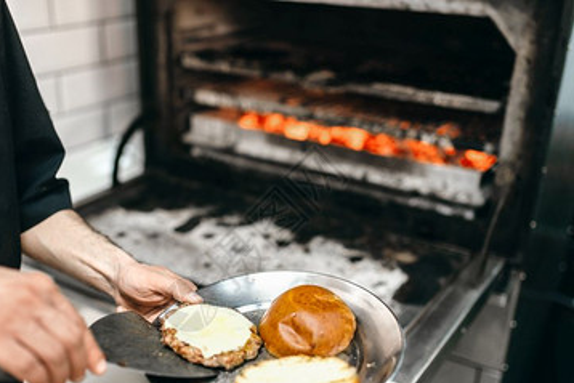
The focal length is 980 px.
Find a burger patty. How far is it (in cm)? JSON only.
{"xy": [214, 359], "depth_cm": 95.6}
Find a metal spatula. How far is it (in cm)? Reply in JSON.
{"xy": [129, 350], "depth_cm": 92.4}
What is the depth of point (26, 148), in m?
1.134
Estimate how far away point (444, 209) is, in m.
1.378
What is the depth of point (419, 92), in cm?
135.7
